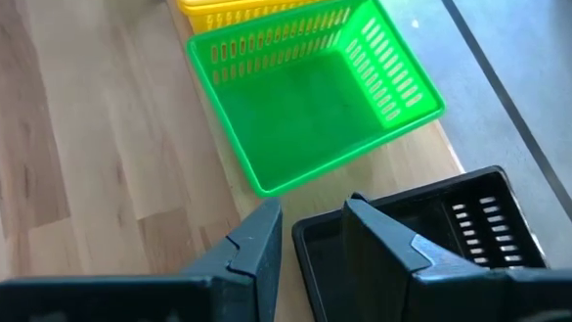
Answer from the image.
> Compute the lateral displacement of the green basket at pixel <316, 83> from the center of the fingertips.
Right: 1.7 centimetres
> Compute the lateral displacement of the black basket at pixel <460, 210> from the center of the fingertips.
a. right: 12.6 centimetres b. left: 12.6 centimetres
a
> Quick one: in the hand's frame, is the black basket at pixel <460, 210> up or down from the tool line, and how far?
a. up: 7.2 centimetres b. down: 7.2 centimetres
b
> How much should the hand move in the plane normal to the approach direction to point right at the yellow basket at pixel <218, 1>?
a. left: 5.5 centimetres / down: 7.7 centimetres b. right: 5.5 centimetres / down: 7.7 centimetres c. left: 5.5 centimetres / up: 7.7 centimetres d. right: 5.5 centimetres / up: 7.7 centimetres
c
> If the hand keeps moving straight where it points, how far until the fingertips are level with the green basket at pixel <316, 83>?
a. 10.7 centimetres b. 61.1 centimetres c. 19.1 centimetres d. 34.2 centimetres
c
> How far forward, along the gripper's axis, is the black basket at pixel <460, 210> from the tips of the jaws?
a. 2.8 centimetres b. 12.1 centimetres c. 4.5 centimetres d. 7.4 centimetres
b
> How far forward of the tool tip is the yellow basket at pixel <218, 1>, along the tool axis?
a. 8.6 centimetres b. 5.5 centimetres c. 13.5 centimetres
c
